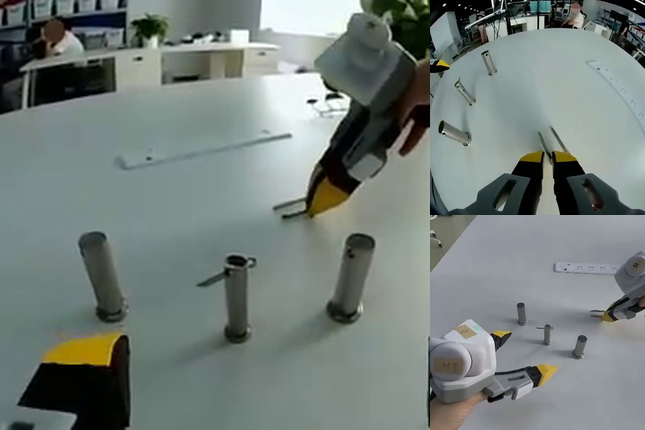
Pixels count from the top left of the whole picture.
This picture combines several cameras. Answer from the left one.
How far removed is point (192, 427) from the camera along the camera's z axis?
0.168 meters

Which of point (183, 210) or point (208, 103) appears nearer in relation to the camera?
point (183, 210)

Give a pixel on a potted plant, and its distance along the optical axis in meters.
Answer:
(429, 17), 0.617 meters

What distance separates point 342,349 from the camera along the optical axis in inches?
8.21

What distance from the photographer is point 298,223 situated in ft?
1.133

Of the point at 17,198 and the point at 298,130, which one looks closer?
the point at 17,198

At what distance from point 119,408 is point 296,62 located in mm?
4028

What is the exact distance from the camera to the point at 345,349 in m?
0.208

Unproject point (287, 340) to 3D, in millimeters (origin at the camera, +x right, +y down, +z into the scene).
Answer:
(46, 86, 220)

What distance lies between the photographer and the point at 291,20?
11.678 feet

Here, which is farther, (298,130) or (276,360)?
(298,130)

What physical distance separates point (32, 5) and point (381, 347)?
563.6 centimetres

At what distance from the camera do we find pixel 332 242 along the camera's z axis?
1.034 feet

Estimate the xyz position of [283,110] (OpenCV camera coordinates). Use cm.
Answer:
(15.3, -23.8, 75.2)

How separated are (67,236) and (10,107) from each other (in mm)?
4376

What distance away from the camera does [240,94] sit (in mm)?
915

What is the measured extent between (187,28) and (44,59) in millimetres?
2912

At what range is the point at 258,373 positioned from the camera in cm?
19.9
